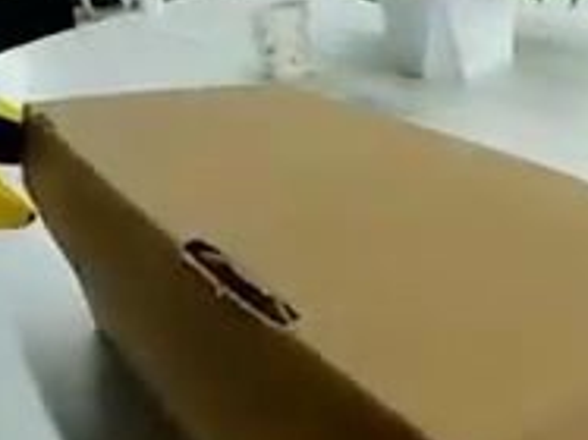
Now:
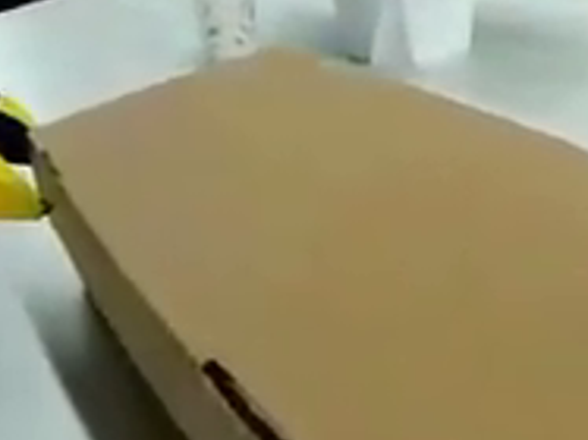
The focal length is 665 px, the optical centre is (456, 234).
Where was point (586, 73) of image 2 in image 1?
out of view
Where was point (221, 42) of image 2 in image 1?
[277, 61]
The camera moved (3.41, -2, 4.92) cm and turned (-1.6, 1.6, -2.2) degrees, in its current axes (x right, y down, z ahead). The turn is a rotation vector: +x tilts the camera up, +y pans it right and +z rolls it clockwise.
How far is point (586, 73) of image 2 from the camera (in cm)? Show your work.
Same point in image 1: out of view, so can't triangulate
Estimated depth ≈ 61.0 cm
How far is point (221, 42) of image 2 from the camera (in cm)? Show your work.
Same point in image 1: (277, 61)
Lens distortion: too large to triangulate
Estimated depth ≈ 64.6 cm
